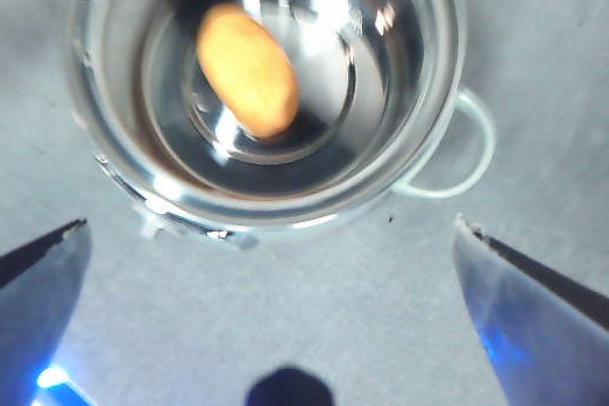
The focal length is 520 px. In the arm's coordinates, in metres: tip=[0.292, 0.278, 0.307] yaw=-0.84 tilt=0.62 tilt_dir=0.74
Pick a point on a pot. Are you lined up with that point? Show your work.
Pot: pixel (437, 64)
Where the gripper would land if it went straight down: (281, 255)
Gap right in the picture ≈ 0.093 m
Gap up in the picture ≈ 0.111 m
Picture right, in the arm's axes = (cos(yaw), sin(yaw)) = (cos(-0.84), sin(-0.84)) = (0.667, -0.745)
Picture up, in the arm's axes = (-sin(yaw), cos(yaw)) = (0.745, 0.667)
Move = gap right * picture right + gap up * picture up = 0.093 * (0.667, -0.745) + 0.111 * (0.745, 0.667) = (0.145, 0.005) m
Target = tip + move = (0.292, 0.278) + (0.145, 0.005) = (0.437, 0.283) m
Distance to move = sqrt(0.145^2 + 0.005^2) = 0.145 m
Lined up (within 0.02 m)? 0.145 >= 0.02, so no
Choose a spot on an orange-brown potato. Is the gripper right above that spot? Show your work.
Orange-brown potato: pixel (247, 75)
Where the gripper would land if it went straight down: (281, 255)
Gap right in the picture ≈ -0.024 m
Gap up in the picture ≈ 0.111 m
Picture right, in the arm's axes = (cos(yaw), sin(yaw)) = (cos(-0.84), sin(-0.84)) = (0.667, -0.745)
Picture up, in the arm's axes = (-sin(yaw), cos(yaw)) = (0.745, 0.667)
Move = gap right * picture right + gap up * picture up = -0.024 * (0.667, -0.745) + 0.111 * (0.745, 0.667) = (0.067, 0.092) m
Target = tip + move = (0.292, 0.278) + (0.067, 0.092) = (0.359, 0.370) m
Distance to move = sqrt(0.067^2 + 0.092^2) = 0.114 m
Lined up (within 0.02 m)? 0.114 >= 0.02, so no
